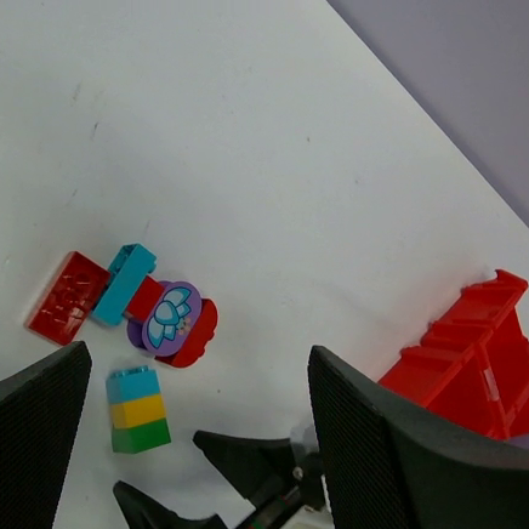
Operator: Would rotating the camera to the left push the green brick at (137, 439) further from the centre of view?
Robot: No
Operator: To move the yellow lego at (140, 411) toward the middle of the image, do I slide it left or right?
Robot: Right
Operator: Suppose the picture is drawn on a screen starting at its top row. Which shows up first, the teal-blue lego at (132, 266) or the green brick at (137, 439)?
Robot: The teal-blue lego
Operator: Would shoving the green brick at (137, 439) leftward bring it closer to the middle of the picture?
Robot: No
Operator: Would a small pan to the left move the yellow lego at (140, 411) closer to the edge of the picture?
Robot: No
